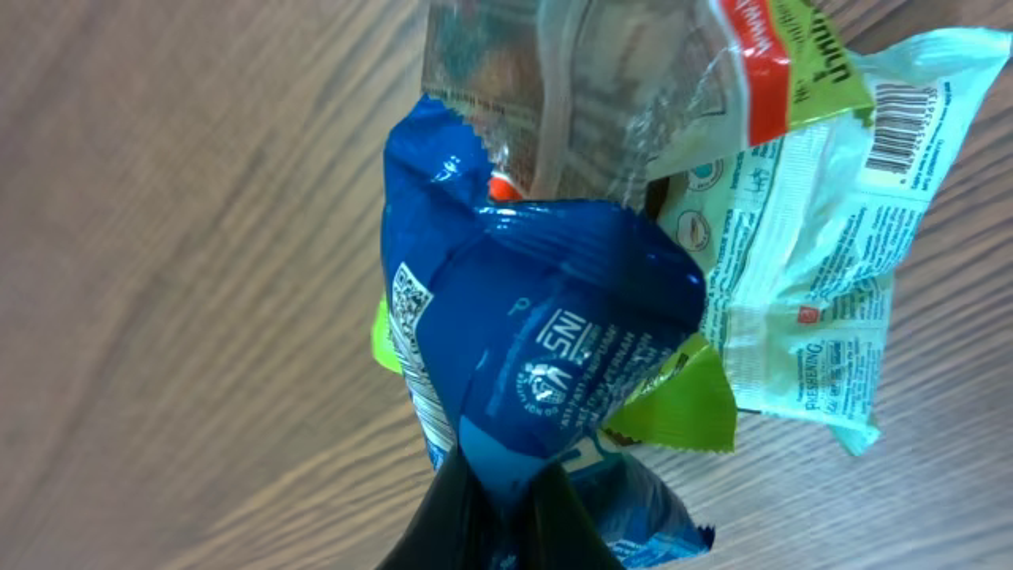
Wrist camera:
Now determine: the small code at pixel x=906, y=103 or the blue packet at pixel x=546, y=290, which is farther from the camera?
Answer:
small code
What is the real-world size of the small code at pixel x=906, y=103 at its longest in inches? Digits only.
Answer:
0.9
